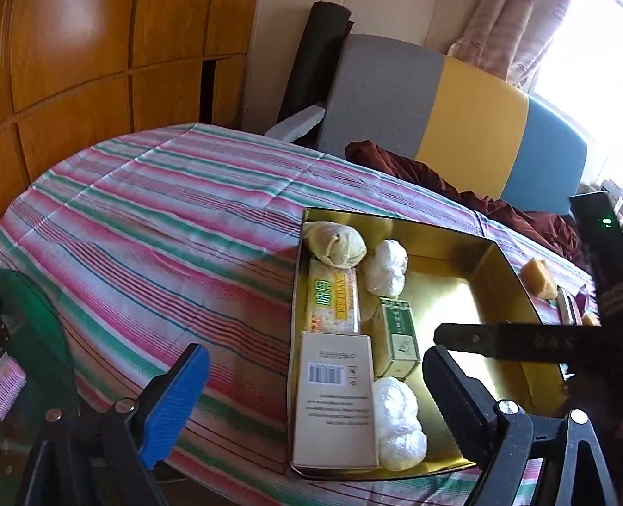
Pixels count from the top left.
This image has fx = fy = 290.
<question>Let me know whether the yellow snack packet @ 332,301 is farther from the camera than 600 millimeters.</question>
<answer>no</answer>
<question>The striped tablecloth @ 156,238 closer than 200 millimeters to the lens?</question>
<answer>no</answer>
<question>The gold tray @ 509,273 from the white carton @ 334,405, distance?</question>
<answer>293 millimeters</answer>
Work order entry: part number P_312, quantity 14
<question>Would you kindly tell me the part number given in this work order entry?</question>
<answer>The part number is P_312.</answer>
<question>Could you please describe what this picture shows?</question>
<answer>A shiny gold tray holding boxes, a packet and white wrapped bundles sits on a striped cloth, with black gripper parts at the edges and a grey, yellow and blue chair behind.</answer>
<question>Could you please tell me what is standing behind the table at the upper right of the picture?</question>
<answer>It is a chair with a grey, yellow and blue back.</answer>
